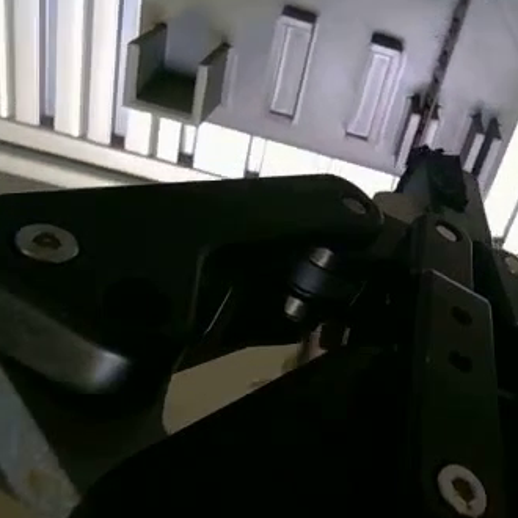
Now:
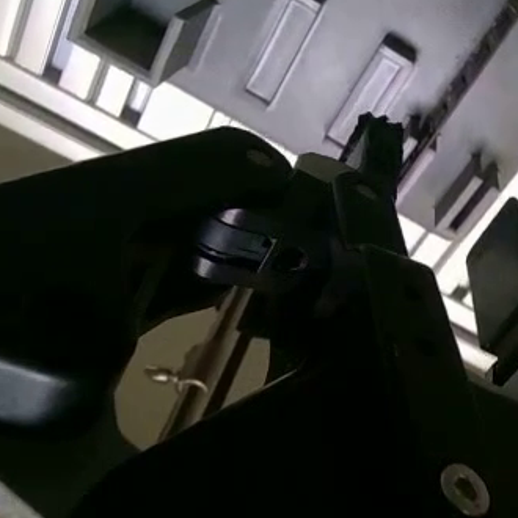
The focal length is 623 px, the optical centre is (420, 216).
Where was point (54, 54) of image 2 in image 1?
[115, 124]
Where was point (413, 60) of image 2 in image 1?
[400, 49]
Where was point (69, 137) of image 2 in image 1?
hidden
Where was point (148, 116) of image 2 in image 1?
[199, 156]
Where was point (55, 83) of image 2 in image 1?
[122, 148]
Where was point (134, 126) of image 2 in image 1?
[190, 167]
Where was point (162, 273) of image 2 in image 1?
on the gripper
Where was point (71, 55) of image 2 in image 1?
[128, 121]
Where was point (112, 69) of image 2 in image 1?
[162, 122]
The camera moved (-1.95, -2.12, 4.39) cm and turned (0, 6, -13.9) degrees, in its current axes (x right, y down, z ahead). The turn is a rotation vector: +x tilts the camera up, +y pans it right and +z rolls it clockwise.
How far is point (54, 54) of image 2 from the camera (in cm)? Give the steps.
In image 1: (115, 124)
Lens distortion: small
With the camera's turn undone = (115, 124) rotated by (0, -6, 13.9) degrees = (64, 36)
Disparity in y = 36 - 54 = -18 px
Pixels from centre = 36 - 216 = -180 px
Depth = (focal length * move down - pixels from centre * move ahead) / disparity = (623 * (-2.12) - (-180) * 4.39) / (-18) = (-1320.76 - (-790.2)) / (-18) = -530.56 / (-18) = 29.5 cm
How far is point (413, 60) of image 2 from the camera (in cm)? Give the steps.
In image 1: (400, 49)
Lens distortion: small
With the camera's turn undone = (400, 49) rotated by (0, -6, 13.9) degrees = (376, 40)
Disparity in x = 376 - 413 = -37 px
Pixels from centre = 376 - 420 = -44 px
Depth = (focal length * move right - pixels from centre * move ahead) / disparity = (623 * (-1.95) - (-44) * 4.39) / (-37) = (-1214.85 - (-193.16)) / (-37) = -1021.69 / (-37) = 27.6 cm
